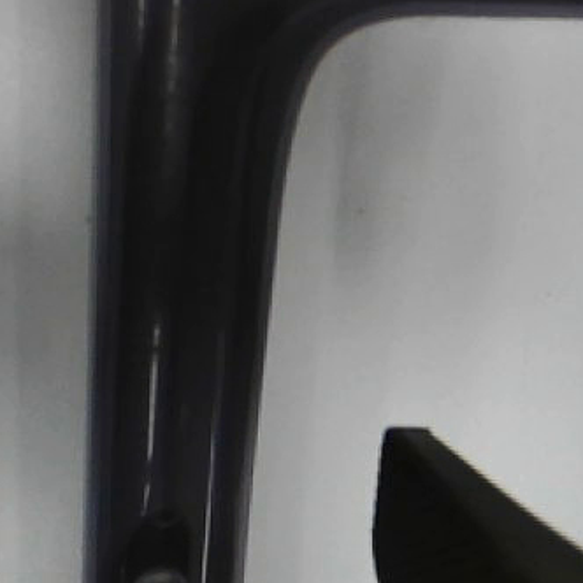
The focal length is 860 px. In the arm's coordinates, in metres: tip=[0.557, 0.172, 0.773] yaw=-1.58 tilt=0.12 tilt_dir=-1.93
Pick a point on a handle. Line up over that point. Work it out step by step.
Handle: pixel (172, 322)
Spot straight below the gripper: (148, 337)
Error right in the picture ≈ 0.004 m
Error up in the picture ≈ 0.003 m
Picture right, in the arm's axes = (cos(yaw), sin(yaw)) = (cos(-1.58), sin(-1.58)) = (-0.009, -1.000)
Picture up, in the arm's axes = (-sin(yaw), cos(yaw)) = (1.000, -0.009)
Move = error right * picture right + error up * picture up = 0.004 * (-0.009, -1.000) + 0.003 * (1.000, -0.009) = (0.003, -0.004) m
Target = tip + move = (0.557, 0.172) + (0.003, -0.004) = (0.560, 0.168) m
Length of the move = sqrt(0.003^2 + (-0.004)^2) = 0.005 m
Lined up to begin with (within 0.02 m)? 0.005 < 0.02, so yes
